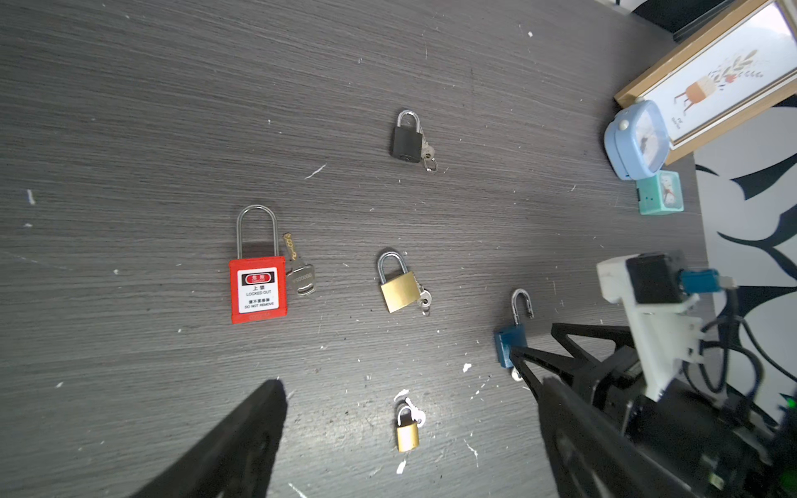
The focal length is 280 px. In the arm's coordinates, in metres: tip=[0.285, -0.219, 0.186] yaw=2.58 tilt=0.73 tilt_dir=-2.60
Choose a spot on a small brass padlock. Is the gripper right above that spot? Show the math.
Small brass padlock: pixel (407, 432)
Where the gripper would land: (333, 331)
Offset right in the image ≈ 0.070 m
Offset up in the image ≈ -0.087 m
Image right, in the arm's axes = (cos(yaw), sin(yaw)) = (cos(2.58), sin(2.58)) = (-0.846, 0.533)
Image up, in the arm's axes = (-sin(yaw), cos(yaw)) = (-0.533, -0.846)
Move = offset right * image right + offset up * image up = 0.070 * (-0.846, 0.533) + (-0.087) * (-0.533, -0.846) = (-0.013, 0.111) m
New position = tip + move = (0.285, -0.219) + (-0.013, 0.111) = (0.272, -0.108) m
Length of the move = sqrt((-0.013)^2 + 0.111^2) = 0.112 m
Lined up (within 0.02 m)? 0.112 >= 0.02, so no
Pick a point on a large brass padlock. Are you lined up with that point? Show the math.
Large brass padlock: pixel (399, 291)
Where the gripper would land: (333, 331)
Offset right in the image ≈ 0.059 m
Offset up in the image ≈ 0.034 m
Image right, in the arm's axes = (cos(yaw), sin(yaw)) = (cos(2.58), sin(2.58)) = (-0.846, 0.533)
Image up, in the arm's axes = (-sin(yaw), cos(yaw)) = (-0.533, -0.846)
Move = offset right * image right + offset up * image up = 0.059 * (-0.846, 0.533) + 0.034 * (-0.533, -0.846) = (-0.068, 0.003) m
New position = tip + move = (0.285, -0.219) + (-0.068, 0.003) = (0.217, -0.216) m
Length of the move = sqrt((-0.068)^2 + 0.003^2) = 0.068 m
Lined up (within 0.02 m)? 0.068 >= 0.02, so no
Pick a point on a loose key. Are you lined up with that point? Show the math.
Loose key: pixel (299, 277)
Where the gripper would land: (333, 331)
Offset right in the image ≈ -0.031 m
Offset up in the image ≈ 0.045 m
Image right, in the arm's axes = (cos(yaw), sin(yaw)) = (cos(2.58), sin(2.58)) = (-0.846, 0.533)
Image up, in the arm's axes = (-sin(yaw), cos(yaw)) = (-0.533, -0.846)
Move = offset right * image right + offset up * image up = -0.031 * (-0.846, 0.533) + 0.045 * (-0.533, -0.846) = (0.002, -0.055) m
New position = tip + move = (0.285, -0.219) + (0.002, -0.055) = (0.287, -0.274) m
Length of the move = sqrt(0.002^2 + (-0.055)^2) = 0.055 m
Lined up (within 0.02 m)? 0.055 >= 0.02, so no
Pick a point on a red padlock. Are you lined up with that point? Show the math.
Red padlock: pixel (258, 289)
Where the gripper would land: (333, 331)
Offset right in the image ≈ -0.061 m
Offset up in the image ≈ 0.036 m
Image right, in the arm's axes = (cos(yaw), sin(yaw)) = (cos(2.58), sin(2.58)) = (-0.846, 0.533)
Image up, in the arm's axes = (-sin(yaw), cos(yaw)) = (-0.533, -0.846)
Move = offset right * image right + offset up * image up = -0.061 * (-0.846, 0.533) + 0.036 * (-0.533, -0.846) = (0.032, -0.063) m
New position = tip + move = (0.285, -0.219) + (0.032, -0.063) = (0.317, -0.282) m
Length of the move = sqrt(0.032^2 + (-0.063)^2) = 0.071 m
Lined up (within 0.02 m)? 0.071 >= 0.02, so no
